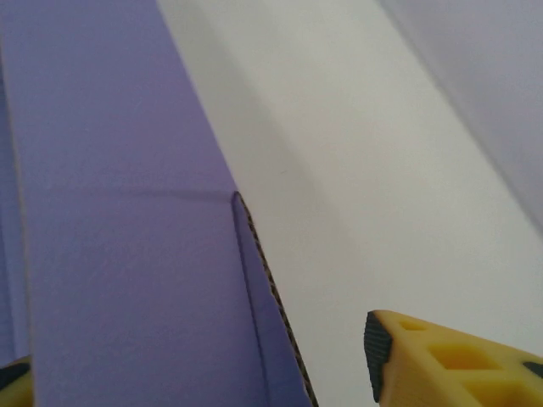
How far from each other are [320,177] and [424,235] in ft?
0.397

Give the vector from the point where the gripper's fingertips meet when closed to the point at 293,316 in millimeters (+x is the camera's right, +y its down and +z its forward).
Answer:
(13, 44, 139)

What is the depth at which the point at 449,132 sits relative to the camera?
0.357 metres

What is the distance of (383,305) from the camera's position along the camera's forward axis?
0.270 m

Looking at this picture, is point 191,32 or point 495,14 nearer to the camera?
point 191,32

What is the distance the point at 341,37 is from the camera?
32.2 centimetres

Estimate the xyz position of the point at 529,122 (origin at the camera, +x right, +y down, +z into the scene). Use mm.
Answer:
(254, -80, 324)

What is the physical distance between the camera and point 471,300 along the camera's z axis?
1.028ft

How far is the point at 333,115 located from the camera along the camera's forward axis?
0.973ft

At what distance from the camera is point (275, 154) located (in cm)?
25.9

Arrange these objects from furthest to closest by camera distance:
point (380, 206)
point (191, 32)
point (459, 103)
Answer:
point (459, 103)
point (380, 206)
point (191, 32)

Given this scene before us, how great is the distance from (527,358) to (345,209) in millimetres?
214

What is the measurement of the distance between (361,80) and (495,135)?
0.538 ft

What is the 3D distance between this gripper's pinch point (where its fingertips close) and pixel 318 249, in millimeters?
165

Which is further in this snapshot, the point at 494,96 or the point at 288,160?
the point at 494,96

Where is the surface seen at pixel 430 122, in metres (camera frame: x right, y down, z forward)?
(0.166, -0.085, 0.349)

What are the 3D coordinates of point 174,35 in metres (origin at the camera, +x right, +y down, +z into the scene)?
(-0.074, -0.125, 0.245)

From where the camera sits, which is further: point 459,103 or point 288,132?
point 459,103

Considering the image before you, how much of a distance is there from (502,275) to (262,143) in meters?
0.286

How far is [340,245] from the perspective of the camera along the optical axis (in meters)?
0.266

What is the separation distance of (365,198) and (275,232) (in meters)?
0.095

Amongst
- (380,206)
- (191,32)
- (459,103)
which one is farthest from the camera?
(459,103)

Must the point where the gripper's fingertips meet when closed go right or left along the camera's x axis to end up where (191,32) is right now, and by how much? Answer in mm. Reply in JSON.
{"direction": "left", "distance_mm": 64}

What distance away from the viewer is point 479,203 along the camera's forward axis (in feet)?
1.154

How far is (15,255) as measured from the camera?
0.524 feet

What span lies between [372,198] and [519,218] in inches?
8.26

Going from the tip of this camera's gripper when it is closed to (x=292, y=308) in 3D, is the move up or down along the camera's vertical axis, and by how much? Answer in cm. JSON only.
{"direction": "down", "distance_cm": 3.9}
